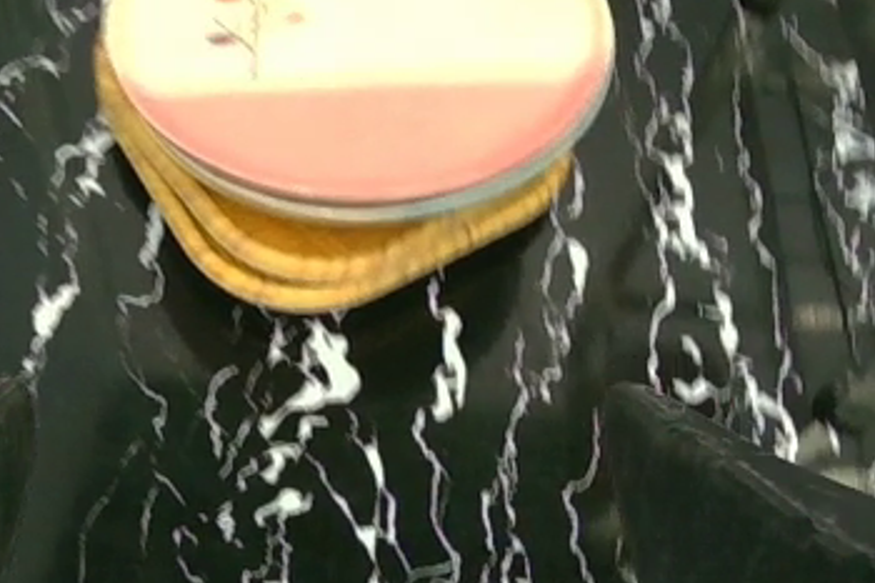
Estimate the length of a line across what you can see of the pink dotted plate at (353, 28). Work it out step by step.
Actual size ≈ 20.8 cm
Edges: (106, 32), (611, 32)
Size in pixels = 611 - 106 = 505 px
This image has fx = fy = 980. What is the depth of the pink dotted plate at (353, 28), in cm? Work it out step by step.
Distance from the camera = focal length · actual size / size in pixels = 980 · 20.8 / 505 = 40.4 cm
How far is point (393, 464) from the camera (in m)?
0.404
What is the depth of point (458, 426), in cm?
41.4
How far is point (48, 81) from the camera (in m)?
0.501
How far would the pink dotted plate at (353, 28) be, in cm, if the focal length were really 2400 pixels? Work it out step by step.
Distance from the camera = focal length · actual size / size in pixels = 2400 · 20.8 / 505 = 98.9 cm
